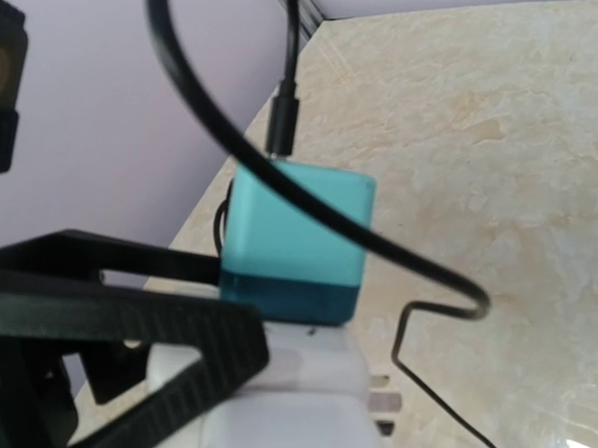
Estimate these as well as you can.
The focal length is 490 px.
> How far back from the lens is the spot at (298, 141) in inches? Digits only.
22.7
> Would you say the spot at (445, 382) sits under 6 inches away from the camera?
no
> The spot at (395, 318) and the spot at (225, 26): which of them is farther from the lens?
spot at (225, 26)
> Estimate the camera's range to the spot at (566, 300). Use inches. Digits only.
12.2
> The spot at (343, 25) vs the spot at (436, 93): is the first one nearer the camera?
no
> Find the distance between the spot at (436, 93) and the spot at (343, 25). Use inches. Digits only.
9.7
